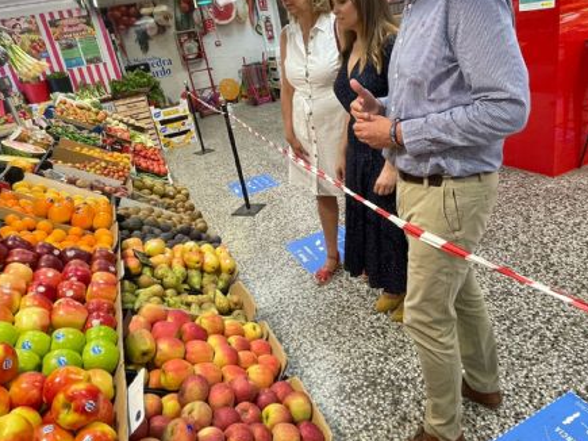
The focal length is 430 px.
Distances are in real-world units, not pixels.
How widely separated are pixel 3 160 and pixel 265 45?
11.0 meters

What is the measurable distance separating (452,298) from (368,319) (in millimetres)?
1212

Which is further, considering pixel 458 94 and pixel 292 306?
pixel 292 306

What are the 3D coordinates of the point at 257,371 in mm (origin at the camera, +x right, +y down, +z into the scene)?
(-142, 592, 1777)

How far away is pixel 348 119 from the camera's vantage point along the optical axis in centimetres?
238

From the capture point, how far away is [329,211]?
2.84m

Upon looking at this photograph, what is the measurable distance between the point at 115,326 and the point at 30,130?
4.05 meters

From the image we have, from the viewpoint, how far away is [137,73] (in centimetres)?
912

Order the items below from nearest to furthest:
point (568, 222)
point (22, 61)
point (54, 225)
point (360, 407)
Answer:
point (360, 407), point (54, 225), point (568, 222), point (22, 61)

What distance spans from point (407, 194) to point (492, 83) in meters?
0.44

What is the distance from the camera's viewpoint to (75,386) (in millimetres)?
1211

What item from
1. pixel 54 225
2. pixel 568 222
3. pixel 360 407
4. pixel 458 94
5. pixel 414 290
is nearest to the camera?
pixel 458 94

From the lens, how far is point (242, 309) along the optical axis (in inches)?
96.9

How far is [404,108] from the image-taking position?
4.04 feet

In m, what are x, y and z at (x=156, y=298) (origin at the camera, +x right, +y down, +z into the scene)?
(-0.68, 0.38, 2.19)

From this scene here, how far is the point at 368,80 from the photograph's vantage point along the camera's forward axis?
189 cm

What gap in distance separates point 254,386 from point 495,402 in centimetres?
100

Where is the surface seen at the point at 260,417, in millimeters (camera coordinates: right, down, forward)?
(-116, 684, 1585)

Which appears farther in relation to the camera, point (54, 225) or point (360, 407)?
point (54, 225)

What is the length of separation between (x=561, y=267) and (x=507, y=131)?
1995 mm

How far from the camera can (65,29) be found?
10404 mm

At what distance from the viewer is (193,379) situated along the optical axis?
1.61 metres

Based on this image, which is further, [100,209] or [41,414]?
[100,209]
